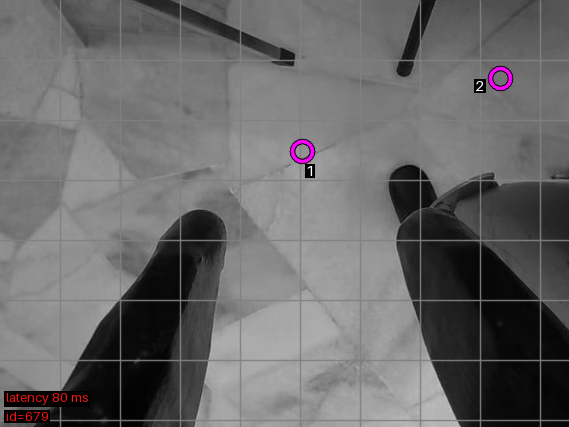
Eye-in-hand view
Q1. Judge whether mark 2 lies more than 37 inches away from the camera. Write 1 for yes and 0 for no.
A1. 0

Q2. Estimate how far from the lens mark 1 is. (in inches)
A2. About 23 inches from the camera.

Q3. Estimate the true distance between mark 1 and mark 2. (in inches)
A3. ~13 inches

